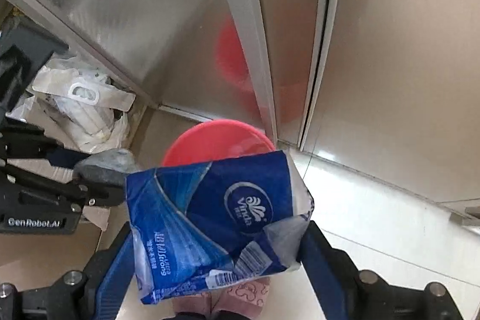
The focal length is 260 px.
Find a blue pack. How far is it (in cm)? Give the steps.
Position in the image: (215, 224)
Endpoints: (213, 161), (231, 285)
Apparent size = sqrt((231 - 213)**2 + (285 - 161)**2) = 125 px
True size ~ 5.1 cm
Distance from the camera = focal length * true size / apparent size = 260 * 5.1 / 125 = 10.6 cm
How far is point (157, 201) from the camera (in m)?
0.104
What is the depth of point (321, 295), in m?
0.081
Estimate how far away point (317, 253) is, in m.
0.089
